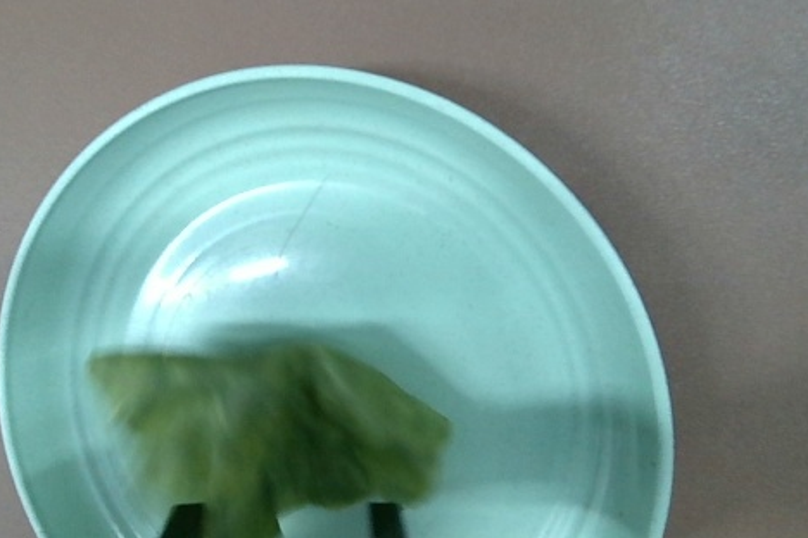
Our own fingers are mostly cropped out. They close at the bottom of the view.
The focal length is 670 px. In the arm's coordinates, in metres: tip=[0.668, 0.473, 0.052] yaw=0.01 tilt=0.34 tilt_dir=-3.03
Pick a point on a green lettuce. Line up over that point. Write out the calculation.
Green lettuce: at (275, 428)
Going straight down, the gripper lands at: (316, 497)
Gap right in the picture ~ -0.010 m
Gap up in the picture ~ 0.021 m
Picture right, in the arm's axes = (cos(yaw), sin(yaw)) = (cos(0.01), sin(0.01)) = (1.000, 0.010)
Picture up, in the arm's axes = (-sin(yaw), cos(yaw)) = (-0.010, 1.000)
Move = gap right * picture right + gap up * picture up = -0.010 * (1.000, 0.010) + 0.021 * (-0.010, 1.000) = (-0.010, 0.021) m
New position = tip + move = (0.668, 0.473) + (-0.010, 0.021) = (0.658, 0.494) m
Distance to move = sqrt((-0.010)**2 + 0.021**2) = 0.023 m
Lined up already (within 0.02 m)? 0.023 >= 0.02, so no
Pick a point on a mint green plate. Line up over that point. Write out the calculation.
Mint green plate: at (515, 256)
Going straight down, the gripper lands at: (316, 497)
Gap right in the picture ~ 0.050 m
Gap up in the picture ~ 0.067 m
Picture right, in the arm's axes = (cos(yaw), sin(yaw)) = (cos(0.01), sin(0.01)) = (1.000, 0.010)
Picture up, in the arm's axes = (-sin(yaw), cos(yaw)) = (-0.010, 1.000)
Move = gap right * picture right + gap up * picture up = 0.050 * (1.000, 0.010) + 0.067 * (-0.010, 1.000) = (0.049, 0.068) m
New position = tip + move = (0.668, 0.473) + (0.049, 0.068) = (0.717, 0.541) m
Distance to move = sqrt(0.049**2 + 0.068**2) = 0.084 m
Lined up already (within 0.02 m)? 0.084 >= 0.02, so no
